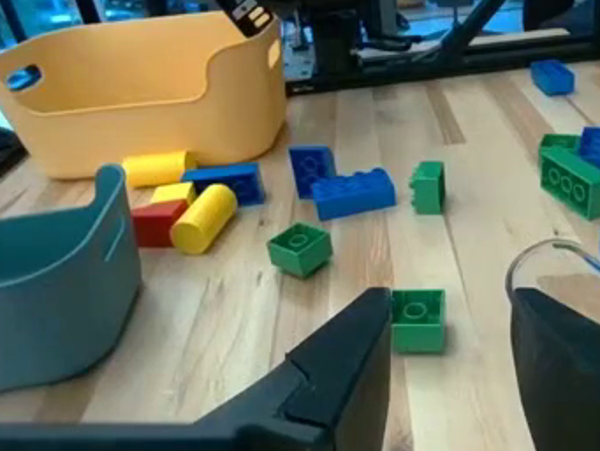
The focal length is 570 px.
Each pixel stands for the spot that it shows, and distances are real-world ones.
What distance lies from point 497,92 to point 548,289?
0.370m

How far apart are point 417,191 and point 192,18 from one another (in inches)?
15.30

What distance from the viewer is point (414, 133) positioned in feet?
1.907

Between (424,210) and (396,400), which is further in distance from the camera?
(424,210)

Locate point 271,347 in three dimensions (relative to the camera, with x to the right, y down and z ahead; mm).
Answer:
(-15, 73, 350)

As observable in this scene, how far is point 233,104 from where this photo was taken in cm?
55.1

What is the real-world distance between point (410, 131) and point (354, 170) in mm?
97

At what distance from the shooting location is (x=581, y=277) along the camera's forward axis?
340 millimetres

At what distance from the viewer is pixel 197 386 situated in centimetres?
33.7

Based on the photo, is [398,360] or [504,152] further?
[504,152]

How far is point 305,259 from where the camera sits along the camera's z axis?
396 mm

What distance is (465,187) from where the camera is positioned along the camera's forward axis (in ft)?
1.524

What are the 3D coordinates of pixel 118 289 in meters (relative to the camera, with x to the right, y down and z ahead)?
(-0.110, 0.040, 0.380)

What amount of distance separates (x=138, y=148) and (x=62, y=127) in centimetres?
7.1

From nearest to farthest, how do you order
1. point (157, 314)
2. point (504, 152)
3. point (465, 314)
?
point (465, 314) → point (157, 314) → point (504, 152)

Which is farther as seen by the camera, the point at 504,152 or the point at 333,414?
the point at 504,152

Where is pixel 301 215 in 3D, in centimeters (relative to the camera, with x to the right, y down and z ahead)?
(0.3, -0.8, 48.0)

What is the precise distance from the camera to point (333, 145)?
590 mm

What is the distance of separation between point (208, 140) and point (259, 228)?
0.453ft

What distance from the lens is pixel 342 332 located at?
8.5 centimetres

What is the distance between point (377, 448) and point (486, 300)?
10.84 inches

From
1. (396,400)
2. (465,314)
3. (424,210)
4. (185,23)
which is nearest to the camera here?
(396,400)

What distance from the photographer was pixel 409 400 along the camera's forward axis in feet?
0.955
